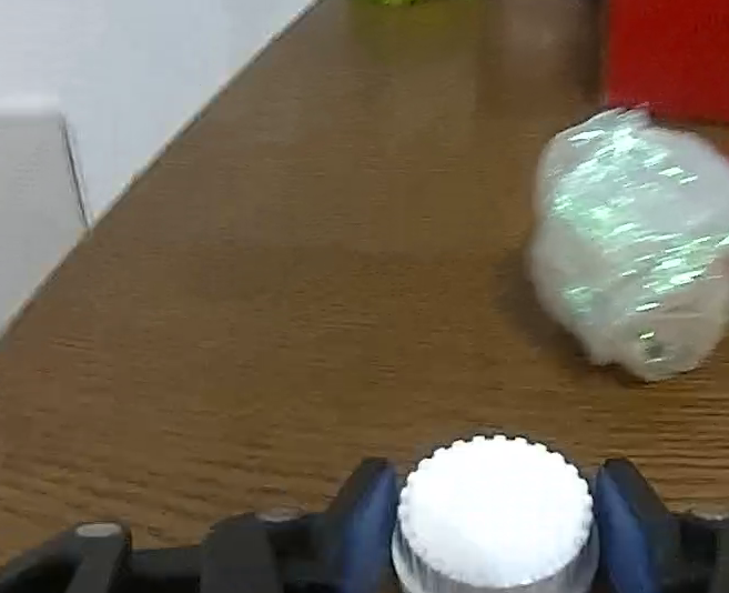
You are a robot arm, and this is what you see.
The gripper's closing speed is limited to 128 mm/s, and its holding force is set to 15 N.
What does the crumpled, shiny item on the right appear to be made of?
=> It appears to be made of thin, translucent plastic.
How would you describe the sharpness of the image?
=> The image is somewhat soft and blurry.
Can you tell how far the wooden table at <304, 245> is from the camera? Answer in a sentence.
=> The camera is 27.9 centimeters from the wooden table at <304, 245>.
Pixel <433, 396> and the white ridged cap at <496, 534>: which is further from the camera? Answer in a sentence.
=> Pixel <433, 396> is farther.
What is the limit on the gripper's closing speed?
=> 128 mm/s
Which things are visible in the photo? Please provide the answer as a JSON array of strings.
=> ["white ridged cap", "gripper fingers", "crumpled translucent plastic", "red object", "yellow-green object", "brown wood-grain surface"]
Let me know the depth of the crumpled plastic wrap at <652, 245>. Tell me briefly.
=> Depth: 18.5 centimeters.
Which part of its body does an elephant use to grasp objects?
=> An elephant uses its trunk to grasp objects.
